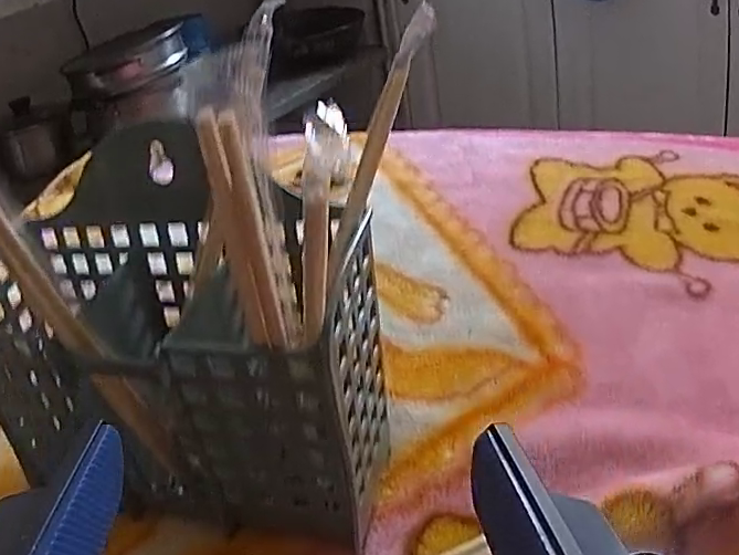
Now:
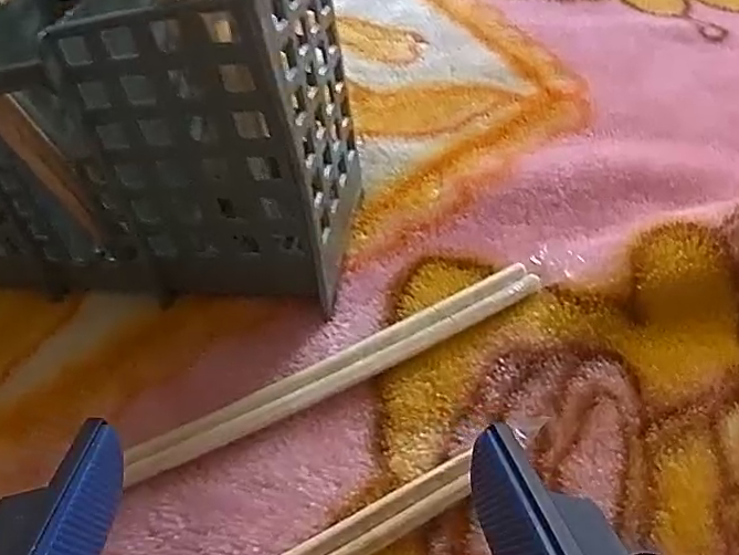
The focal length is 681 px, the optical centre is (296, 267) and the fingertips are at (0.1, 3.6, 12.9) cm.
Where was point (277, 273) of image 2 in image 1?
[321, 522]
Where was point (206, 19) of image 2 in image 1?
[290, 362]
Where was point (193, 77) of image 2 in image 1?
[274, 394]
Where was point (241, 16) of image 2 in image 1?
[317, 362]
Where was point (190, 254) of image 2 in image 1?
[253, 502]
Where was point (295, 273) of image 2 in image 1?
[336, 524]
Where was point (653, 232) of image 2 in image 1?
[615, 499]
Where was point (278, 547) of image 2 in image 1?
out of view
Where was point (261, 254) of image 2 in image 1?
[310, 509]
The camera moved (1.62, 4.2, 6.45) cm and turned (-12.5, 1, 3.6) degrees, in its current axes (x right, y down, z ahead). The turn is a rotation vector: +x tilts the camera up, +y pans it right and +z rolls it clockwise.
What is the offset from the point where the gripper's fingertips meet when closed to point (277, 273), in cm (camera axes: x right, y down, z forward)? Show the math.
Match in image 1: (321, 522)
Lens distortion: too large to triangulate
Depth by eye: about 21.2 cm
Right of the camera = (x - centre x) * depth / focal length = (277 - 296) * 21.2 / 681 = -0.6 cm
Down from the camera = (y - centre y) * depth / focal length = (273 - 267) * 21.2 / 681 = 0.2 cm
From the fingertips = (right, down, depth) - fingertips = (-0.6, 0.2, 21.2) - (0.1, 3.6, 12.9) = (-0.7, -3.4, 8.3) cm
If I closed now, would that point be between the fingertips? no
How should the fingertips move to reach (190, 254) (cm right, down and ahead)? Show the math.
Match in image 1: (253, 502)
Lens distortion: too large to triangulate
Depth by eye: about 21.6 cm
Right of the camera = (x - centre x) * depth / focal length = (190 - 296) * 21.6 / 681 = -3.4 cm
Down from the camera = (y - centre y) * depth / focal length = (254 - 267) * 21.6 / 681 = -0.4 cm
From the fingertips = (right, down, depth) - fingertips = (-3.4, -0.4, 21.6) - (0.1, 3.6, 12.9) = (-3.5, -4.0, 8.7) cm
If I closed now, would that point be between the fingertips? no
